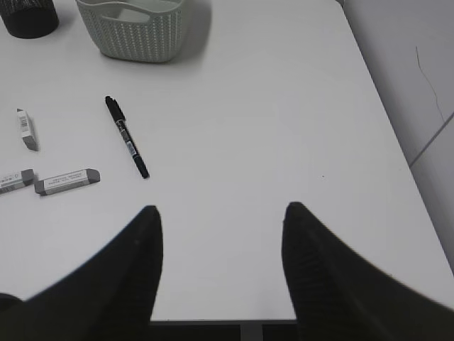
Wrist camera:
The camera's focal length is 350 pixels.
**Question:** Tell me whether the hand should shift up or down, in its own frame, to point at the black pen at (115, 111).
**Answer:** Go down.

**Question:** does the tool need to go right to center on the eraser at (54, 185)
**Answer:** no

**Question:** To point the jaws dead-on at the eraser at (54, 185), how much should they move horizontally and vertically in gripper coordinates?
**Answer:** It's 17.7 centimeters to the left and 10.9 centimeters down in the gripper's frame.

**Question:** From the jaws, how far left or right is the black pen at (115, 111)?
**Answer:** Should be 13.3 centimeters to the left.

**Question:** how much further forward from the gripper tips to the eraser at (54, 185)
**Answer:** About 23.3 centimeters, forward only.

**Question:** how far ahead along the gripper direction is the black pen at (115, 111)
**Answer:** 33.4 centimeters.

